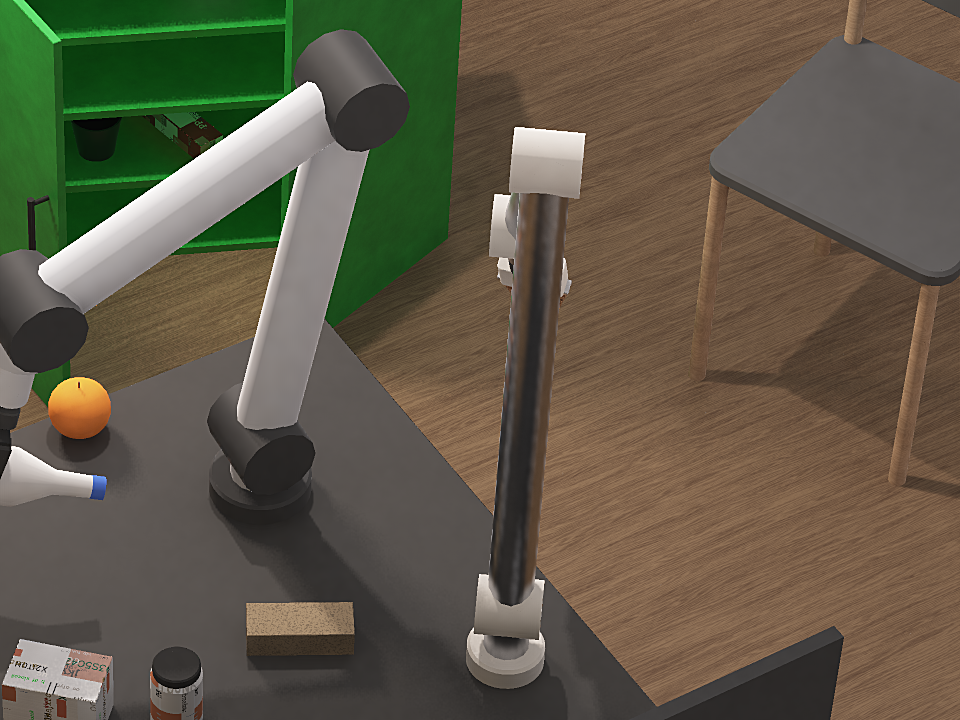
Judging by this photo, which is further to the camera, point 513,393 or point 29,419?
point 29,419

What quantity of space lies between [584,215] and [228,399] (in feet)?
5.409

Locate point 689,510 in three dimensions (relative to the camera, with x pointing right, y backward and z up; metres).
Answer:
(0.328, -6.438, -0.236)

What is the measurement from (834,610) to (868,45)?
3.034ft

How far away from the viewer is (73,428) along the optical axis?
546.8 cm

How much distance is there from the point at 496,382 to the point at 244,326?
424mm

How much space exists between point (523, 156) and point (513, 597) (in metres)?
0.651

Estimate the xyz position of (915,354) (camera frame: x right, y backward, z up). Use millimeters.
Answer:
(667, -6301, 8)

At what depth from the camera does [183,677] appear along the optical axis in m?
5.071

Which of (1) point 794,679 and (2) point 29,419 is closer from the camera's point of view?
(1) point 794,679

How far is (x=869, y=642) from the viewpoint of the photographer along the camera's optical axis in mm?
6257

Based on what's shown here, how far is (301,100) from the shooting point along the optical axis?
16.445 feet

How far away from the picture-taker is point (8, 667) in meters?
5.215

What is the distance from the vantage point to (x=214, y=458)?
5451 mm

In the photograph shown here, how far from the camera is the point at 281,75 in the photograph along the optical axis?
6642mm

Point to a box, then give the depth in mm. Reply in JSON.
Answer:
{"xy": [300, 628], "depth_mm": 5234}

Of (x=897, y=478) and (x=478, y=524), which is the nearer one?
(x=478, y=524)

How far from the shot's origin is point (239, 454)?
5341 mm
